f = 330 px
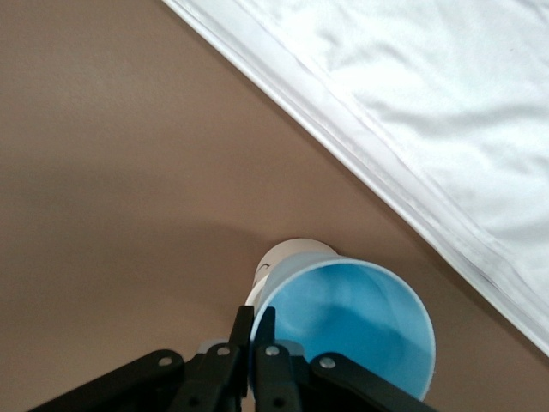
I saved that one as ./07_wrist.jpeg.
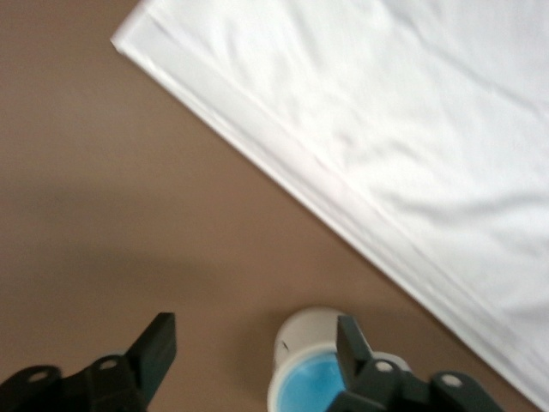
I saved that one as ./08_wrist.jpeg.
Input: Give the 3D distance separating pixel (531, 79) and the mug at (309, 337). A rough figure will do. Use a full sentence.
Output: The Euclidean distance from pixel (531, 79) to the mug at (309, 337) measures 31 cm.
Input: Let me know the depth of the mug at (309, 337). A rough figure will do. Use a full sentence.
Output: From the viewpoint of this photo, the mug at (309, 337) is 27 cm away.
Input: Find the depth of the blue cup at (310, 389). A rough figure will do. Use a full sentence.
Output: Looking through the camera, the blue cup at (310, 389) is about 25 cm away.
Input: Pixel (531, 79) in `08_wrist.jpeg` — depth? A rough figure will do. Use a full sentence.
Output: The camera's distance to pixel (531, 79) in `08_wrist.jpeg` comes out to 30 cm.
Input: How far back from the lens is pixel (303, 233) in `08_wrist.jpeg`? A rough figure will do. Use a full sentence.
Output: The range from the camera to pixel (303, 233) in `08_wrist.jpeg` is 32 cm.
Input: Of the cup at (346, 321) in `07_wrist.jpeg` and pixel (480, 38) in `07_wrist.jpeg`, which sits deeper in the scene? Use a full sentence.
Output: Of the two, the cup at (346, 321) in `07_wrist.jpeg` and pixel (480, 38) in `07_wrist.jpeg`, the farther is pixel (480, 38) in `07_wrist.jpeg`.
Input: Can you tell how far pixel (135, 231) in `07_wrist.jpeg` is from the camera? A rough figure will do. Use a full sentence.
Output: The z-distance from the camera to pixel (135, 231) in `07_wrist.jpeg` is 31 cm.
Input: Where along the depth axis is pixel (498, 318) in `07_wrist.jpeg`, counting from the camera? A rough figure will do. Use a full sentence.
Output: Pixel (498, 318) in `07_wrist.jpeg` lies at roughly 32 cm from the camera.
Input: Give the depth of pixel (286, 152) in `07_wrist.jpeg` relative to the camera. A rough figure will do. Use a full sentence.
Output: By my estimate, pixel (286, 152) in `07_wrist.jpeg` is 30 cm from the camera.
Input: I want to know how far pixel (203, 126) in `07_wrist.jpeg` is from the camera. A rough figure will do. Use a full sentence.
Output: From where the picture was taken, pixel (203, 126) in `07_wrist.jpeg` is about 29 cm away.
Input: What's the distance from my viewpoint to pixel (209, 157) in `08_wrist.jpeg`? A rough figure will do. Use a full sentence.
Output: In camera coordinates, pixel (209, 157) in `08_wrist.jpeg` has a depth of 31 cm.
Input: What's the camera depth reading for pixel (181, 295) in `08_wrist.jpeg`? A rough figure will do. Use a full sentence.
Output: The range from the camera to pixel (181, 295) in `08_wrist.jpeg` is 32 cm.
